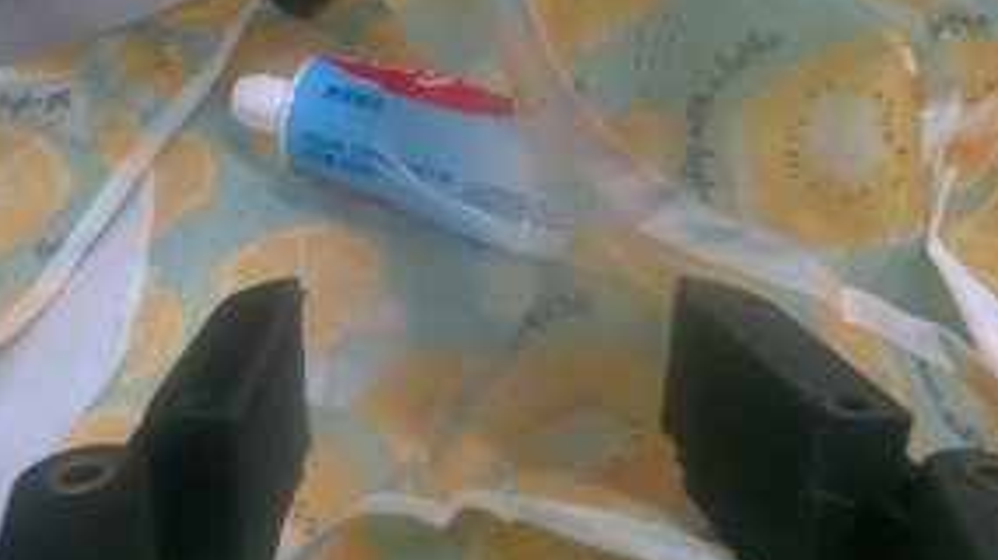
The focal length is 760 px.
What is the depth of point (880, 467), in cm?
7.0
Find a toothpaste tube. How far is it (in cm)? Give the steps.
Location: (407, 138)
Edges: (385, 199), (432, 75)
Apparent size = sqrt((432 - 385)^2 + (199 - 75)^2) = 133 px
Real size ≈ 3.5 cm
Depth = focal length * real size / apparent size = 760 * 3.5 / 133 = 20.0 cm
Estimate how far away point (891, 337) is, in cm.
16.7
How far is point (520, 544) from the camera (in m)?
0.164
